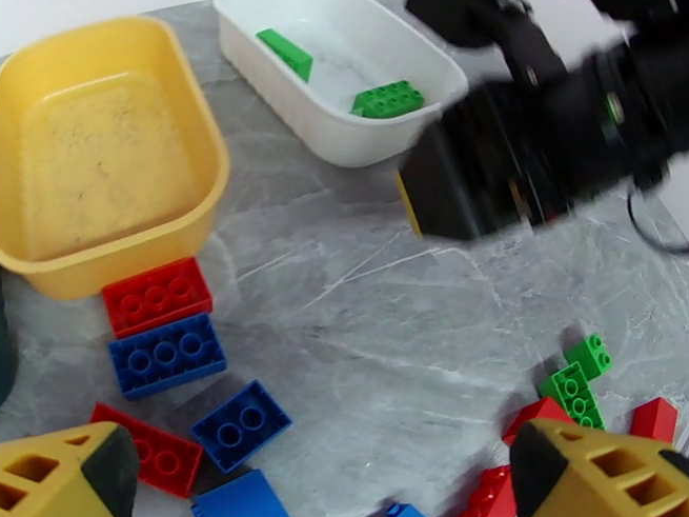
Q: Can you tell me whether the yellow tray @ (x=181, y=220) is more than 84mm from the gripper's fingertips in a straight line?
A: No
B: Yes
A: B: Yes
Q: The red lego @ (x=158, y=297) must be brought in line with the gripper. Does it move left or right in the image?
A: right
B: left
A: A: right
